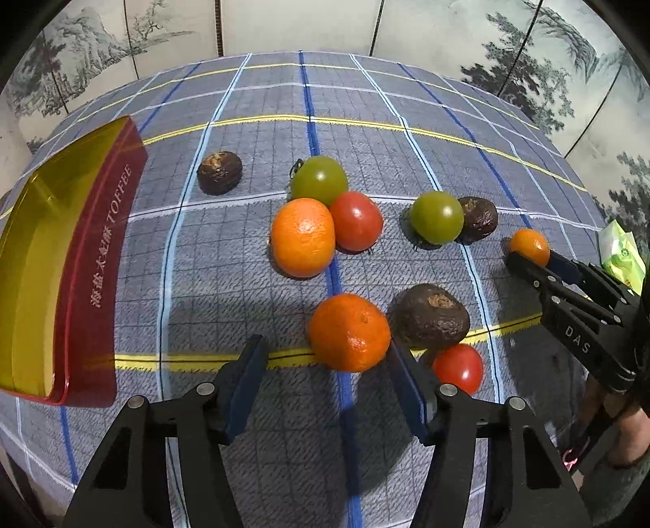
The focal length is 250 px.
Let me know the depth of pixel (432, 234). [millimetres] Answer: Its depth is about 147 millimetres.
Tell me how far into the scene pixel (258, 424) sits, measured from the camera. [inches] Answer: Depth: 4.1 inches.
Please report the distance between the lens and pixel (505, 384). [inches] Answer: Somewhere near 4.9 inches.
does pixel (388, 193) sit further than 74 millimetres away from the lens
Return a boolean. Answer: True
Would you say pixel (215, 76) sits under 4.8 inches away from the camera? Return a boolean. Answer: False
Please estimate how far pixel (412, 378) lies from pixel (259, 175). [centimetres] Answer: 17.1 centimetres
